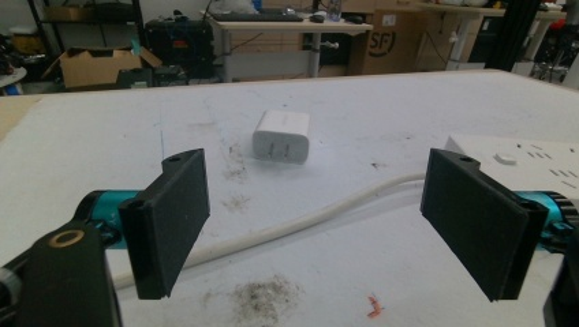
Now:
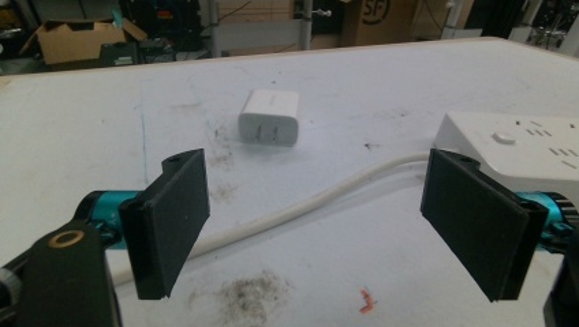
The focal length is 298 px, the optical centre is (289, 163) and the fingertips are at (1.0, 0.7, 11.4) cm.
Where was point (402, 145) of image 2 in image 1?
[407, 165]
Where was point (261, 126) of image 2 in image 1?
[274, 143]
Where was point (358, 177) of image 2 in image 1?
[366, 192]
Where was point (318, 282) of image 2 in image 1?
[328, 288]
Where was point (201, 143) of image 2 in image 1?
[216, 158]
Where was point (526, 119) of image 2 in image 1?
[527, 142]
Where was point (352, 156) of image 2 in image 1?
[360, 173]
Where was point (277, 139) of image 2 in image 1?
[289, 156]
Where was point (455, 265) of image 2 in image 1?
[459, 276]
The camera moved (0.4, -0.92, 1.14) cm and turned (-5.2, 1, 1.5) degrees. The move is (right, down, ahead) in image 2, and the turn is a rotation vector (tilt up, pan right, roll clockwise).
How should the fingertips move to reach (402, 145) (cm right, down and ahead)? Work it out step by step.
Same point in image 1: (407, 165)
Lens distortion: small
Corrected for the turn = (407, 165) rotated by (5.2, -1, -1.5) degrees = (401, 135)
Shift in y = 135 − 145 = -10 px
Pixels from centre = 135 − 163 = -28 px
Depth = (focal length × move down − pixels from centre × move ahead) / shift = (298 × (-0.92) − (-28) × 1.14) / (-10) = (-274.16 − (-31.92)) / (-10) = -242.24 / (-10) = 24.2 cm
Right of the camera = (x − centre x) × depth / focal length = (402 − 289) × 24.2 / 298 = 9.2 cm
Down from the camera = (y − centre y) × depth / focal length = (145 − 163) × 24.2 / 298 = -1.5 cm
From the fingertips = (right, down, depth) − fingertips = (9.2, -1.5, 24.2) − (1.0, 0.7, 11.4) = (8.2, -2.2, 12.8) cm
Would closing now pinch that exact spot? no
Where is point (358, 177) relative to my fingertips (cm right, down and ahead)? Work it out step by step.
Same point in image 1: (366, 192)
Lens distortion: small
Corrected for the turn = (366, 192) rotated by (5.2, -1, -1.5) degrees = (361, 163)
Shift in y = 163 − 177 = -14 px
Pixels from centre = 163 − 163 = 0 px
Depth = (focal length × move down − pixels from centre × move ahead) / shift = (298 × (-0.92) − 0 × 1.14) / (-14) = (-274.16 − 0) / (-14) = -274.16 / (-14) = 19.6 cm
Right of the camera = (x − centre x) × depth / focal length = (358 − 289) × 19.6 / 298 = 4.5 cm
Down from the camera = (y − centre y) × depth / focal length = (177 − 163) × 19.6 / 298 = 0.9 cm
From the fingertips = (right, down, depth) − fingertips = (4.5, 0.9, 19.6) − (1.0, 0.7, 11.4) = (3.5, 0.2, 8.2) cm
Would closing now pinch that exact spot? no
